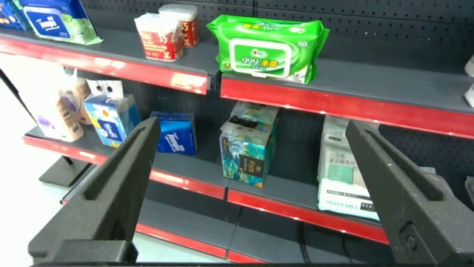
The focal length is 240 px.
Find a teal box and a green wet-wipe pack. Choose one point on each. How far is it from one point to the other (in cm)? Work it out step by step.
Teal box: pixel (112, 112), depth ≈ 72.9 cm
Green wet-wipe pack: pixel (269, 47), depth ≈ 42.4 cm
Gap in the image plane ≈ 43.4 cm
Depth gap = 72.9 − 42.4 = 30.5 cm
Distance = √(gap in the image plane² + depth gap²) = √(43.4² + 30.5²) = 53.0 cm
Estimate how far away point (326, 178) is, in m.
0.701
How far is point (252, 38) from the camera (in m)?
0.426
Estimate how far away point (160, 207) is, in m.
1.055
